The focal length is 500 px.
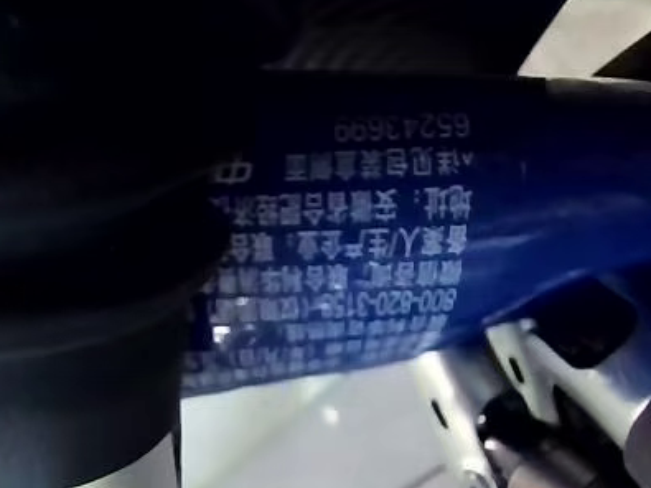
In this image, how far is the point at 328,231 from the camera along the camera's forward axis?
7.5 cm

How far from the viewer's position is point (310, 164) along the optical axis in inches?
2.83

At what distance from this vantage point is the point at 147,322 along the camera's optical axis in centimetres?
6.1

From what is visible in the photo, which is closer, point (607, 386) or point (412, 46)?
point (412, 46)

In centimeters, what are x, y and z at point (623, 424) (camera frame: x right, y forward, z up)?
(5.8, 9.8, -3.5)

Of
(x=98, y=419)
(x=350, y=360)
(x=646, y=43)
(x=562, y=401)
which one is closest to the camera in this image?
(x=98, y=419)

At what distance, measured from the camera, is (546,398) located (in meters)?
0.115

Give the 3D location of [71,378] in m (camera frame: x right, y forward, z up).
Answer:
(-0.032, 0.059, -0.017)

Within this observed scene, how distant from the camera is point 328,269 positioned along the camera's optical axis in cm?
7.8

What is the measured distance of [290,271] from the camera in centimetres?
7.8

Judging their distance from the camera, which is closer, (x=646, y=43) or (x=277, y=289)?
(x=277, y=289)

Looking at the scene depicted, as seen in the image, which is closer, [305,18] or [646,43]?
[305,18]

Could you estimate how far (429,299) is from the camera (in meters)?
0.092

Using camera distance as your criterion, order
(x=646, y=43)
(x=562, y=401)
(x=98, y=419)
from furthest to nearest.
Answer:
(x=646, y=43), (x=562, y=401), (x=98, y=419)

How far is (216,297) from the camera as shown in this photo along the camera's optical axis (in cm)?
7.6

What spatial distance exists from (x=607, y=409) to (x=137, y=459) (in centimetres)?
9.0

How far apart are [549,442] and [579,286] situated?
0.126ft

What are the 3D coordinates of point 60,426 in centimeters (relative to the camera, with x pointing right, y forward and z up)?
(-3.4, 6.0, -2.3)

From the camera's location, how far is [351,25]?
0.248ft

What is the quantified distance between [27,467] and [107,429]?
1.2cm

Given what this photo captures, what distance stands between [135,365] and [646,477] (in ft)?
0.309

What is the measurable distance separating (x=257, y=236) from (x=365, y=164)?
0.062ft
